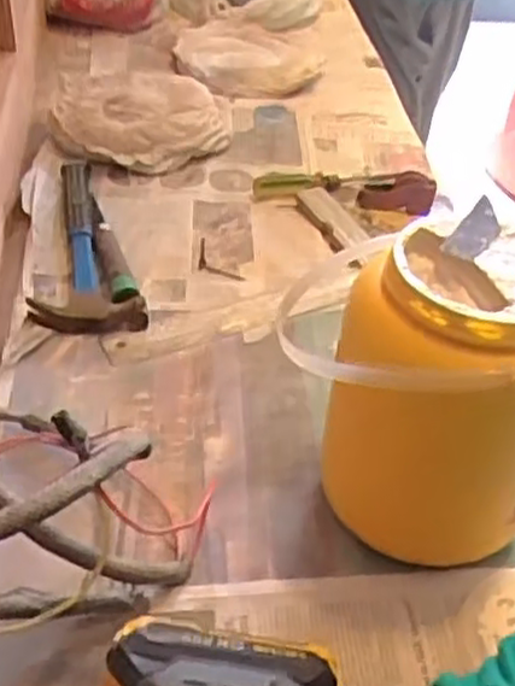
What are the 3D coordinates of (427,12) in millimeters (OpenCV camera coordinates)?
(290, -563, 1452)

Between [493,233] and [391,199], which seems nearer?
[493,233]

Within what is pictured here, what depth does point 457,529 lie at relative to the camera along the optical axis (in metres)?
0.56

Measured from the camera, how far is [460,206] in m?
2.04

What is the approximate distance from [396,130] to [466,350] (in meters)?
0.65

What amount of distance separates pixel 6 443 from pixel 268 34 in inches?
30.67

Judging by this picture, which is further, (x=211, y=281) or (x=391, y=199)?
(x=391, y=199)

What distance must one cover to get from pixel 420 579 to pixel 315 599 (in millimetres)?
75

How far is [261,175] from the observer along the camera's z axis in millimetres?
972

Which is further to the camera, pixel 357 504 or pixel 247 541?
pixel 247 541

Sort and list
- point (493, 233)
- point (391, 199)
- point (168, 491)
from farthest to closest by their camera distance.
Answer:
point (391, 199)
point (168, 491)
point (493, 233)

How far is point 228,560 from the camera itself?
1.990 feet

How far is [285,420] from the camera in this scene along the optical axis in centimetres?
69.0

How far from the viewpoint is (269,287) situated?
83.4 centimetres

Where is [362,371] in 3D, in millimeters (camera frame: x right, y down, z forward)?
(60, 16, 486)

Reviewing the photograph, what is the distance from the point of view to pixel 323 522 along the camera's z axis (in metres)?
0.64

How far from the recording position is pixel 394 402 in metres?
0.49

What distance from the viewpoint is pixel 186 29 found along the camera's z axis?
3.940 ft

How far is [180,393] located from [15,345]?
0.470ft

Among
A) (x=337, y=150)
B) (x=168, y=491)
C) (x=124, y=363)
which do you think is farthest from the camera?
(x=337, y=150)

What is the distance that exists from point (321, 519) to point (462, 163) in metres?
1.54

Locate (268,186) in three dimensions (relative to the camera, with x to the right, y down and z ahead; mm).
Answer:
(12, -171, 939)

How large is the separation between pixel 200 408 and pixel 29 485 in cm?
14.7
